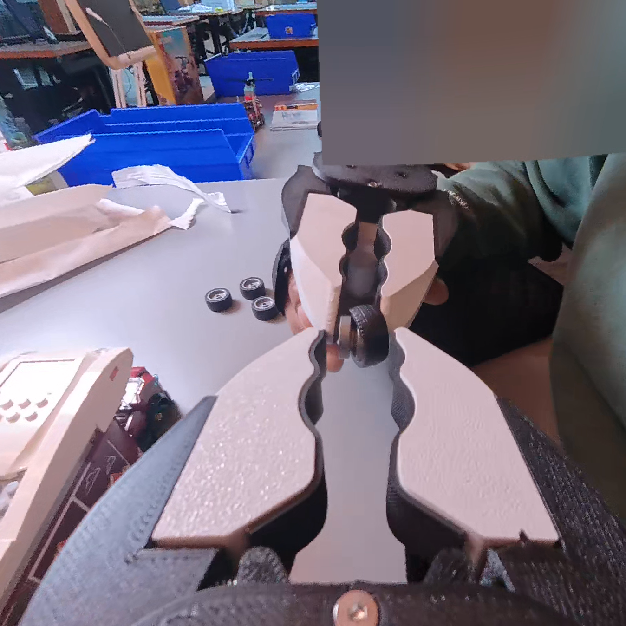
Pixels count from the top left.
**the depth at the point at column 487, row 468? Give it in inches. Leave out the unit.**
2.7

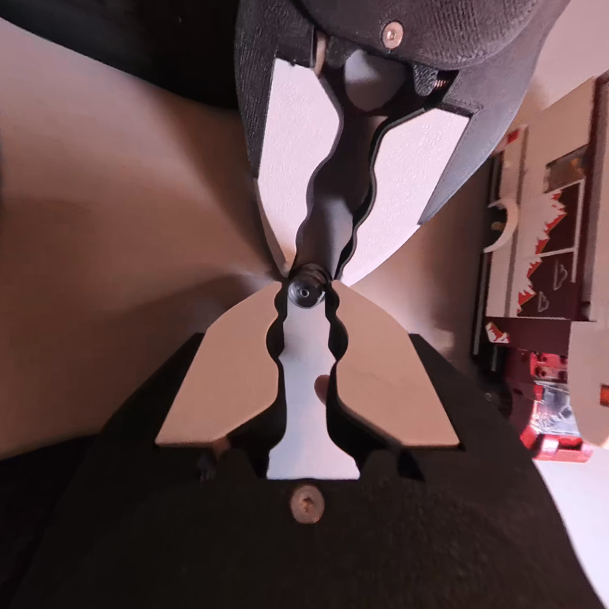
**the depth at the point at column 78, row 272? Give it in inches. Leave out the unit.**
5.8

